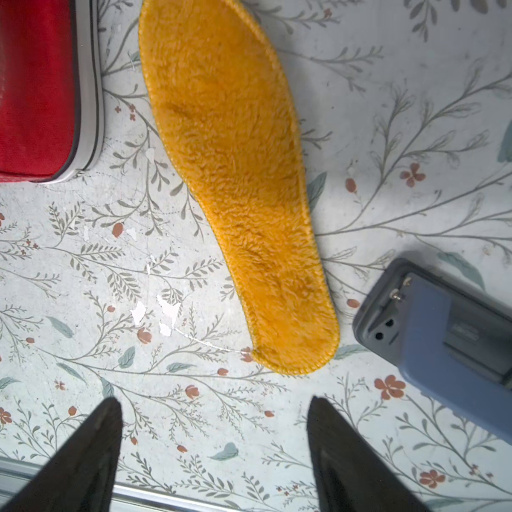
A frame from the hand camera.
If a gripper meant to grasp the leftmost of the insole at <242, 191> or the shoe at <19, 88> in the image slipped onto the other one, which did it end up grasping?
the insole
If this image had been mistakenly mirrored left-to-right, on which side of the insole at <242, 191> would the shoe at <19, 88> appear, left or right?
right
